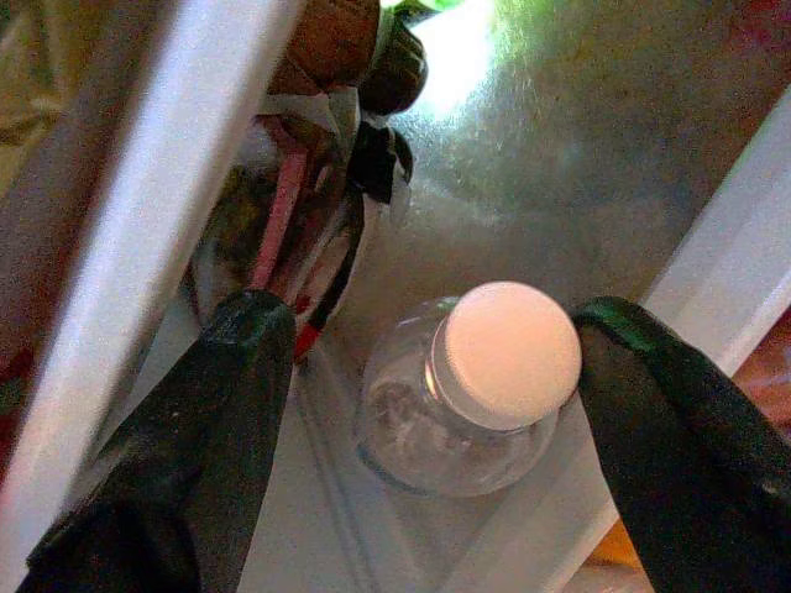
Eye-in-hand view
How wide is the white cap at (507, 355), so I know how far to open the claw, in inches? 1.1
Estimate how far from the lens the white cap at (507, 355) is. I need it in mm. 91
